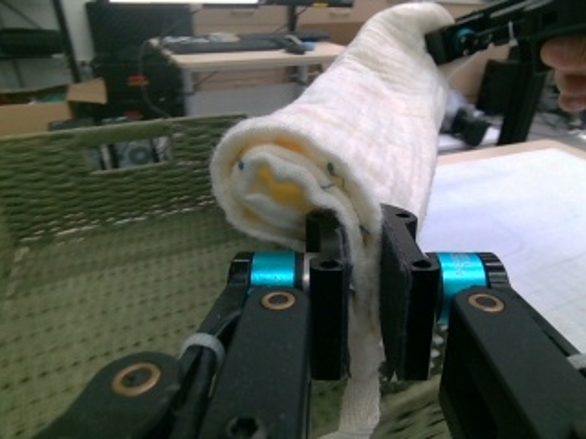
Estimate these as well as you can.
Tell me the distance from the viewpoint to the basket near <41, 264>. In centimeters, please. 40.7
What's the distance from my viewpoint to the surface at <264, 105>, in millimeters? 2081
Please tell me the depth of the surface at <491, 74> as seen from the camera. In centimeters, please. 288.3
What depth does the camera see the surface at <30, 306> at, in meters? 0.358
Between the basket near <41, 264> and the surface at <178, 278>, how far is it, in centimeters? 14.2
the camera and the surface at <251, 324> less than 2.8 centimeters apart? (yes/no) No
